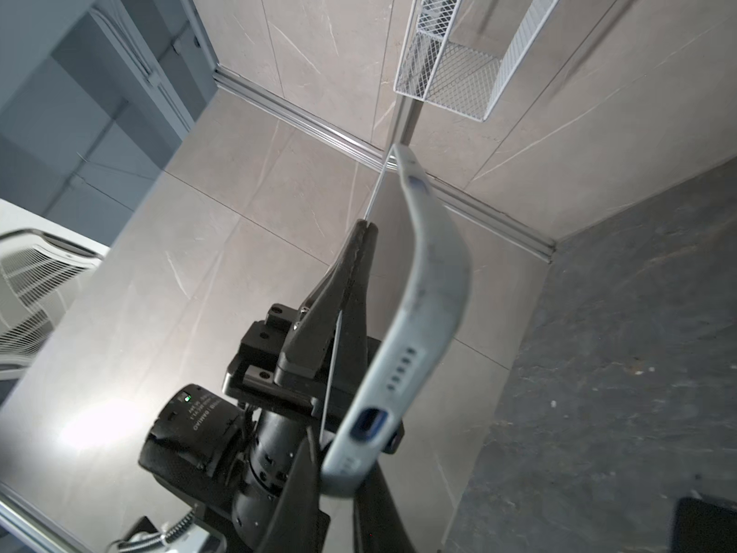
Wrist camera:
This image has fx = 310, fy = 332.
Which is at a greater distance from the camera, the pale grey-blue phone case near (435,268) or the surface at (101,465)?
The surface at (101,465) is further away.
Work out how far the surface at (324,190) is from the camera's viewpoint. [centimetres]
That's 78.3 cm.
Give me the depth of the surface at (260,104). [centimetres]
That's 80.1 cm.
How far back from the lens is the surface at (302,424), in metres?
0.163 m or so.
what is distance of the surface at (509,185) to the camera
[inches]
About 27.2 in from the camera.
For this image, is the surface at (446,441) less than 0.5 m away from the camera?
nope
